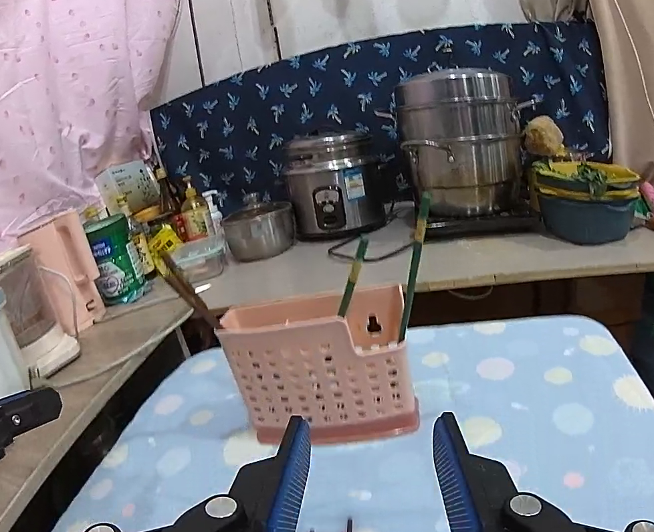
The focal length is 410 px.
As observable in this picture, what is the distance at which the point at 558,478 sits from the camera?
0.941 feet

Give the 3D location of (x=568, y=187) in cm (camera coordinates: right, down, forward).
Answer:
(45.9, -16.7, 69.7)

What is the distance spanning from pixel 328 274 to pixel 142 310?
0.39 metres

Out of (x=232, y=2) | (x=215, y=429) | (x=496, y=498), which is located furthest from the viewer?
(x=232, y=2)

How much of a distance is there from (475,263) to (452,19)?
35.53 inches

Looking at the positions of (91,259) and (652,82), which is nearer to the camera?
(91,259)

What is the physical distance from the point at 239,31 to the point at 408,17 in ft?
1.84

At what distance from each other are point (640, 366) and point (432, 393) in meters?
0.75

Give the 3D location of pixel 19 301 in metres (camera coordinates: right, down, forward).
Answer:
(-0.636, 0.044, 0.678)

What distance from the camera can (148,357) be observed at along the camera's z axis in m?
0.69

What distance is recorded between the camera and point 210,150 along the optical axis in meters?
1.32

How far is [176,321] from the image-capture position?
2.362 ft

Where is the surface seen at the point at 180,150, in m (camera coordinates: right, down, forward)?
(-0.509, -0.409, 1.337)

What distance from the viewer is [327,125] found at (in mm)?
1214

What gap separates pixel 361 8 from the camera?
1164 mm

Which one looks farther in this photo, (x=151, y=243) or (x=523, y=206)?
(x=151, y=243)

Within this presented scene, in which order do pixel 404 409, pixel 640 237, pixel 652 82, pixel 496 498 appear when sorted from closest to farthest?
pixel 496 498 < pixel 404 409 < pixel 640 237 < pixel 652 82

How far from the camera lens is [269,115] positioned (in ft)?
4.04

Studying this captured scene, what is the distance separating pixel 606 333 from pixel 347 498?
0.42m

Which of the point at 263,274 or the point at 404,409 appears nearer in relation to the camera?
the point at 404,409

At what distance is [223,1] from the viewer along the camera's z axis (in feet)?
3.98

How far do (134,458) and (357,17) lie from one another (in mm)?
1318

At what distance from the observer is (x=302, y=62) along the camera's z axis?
3.772 feet
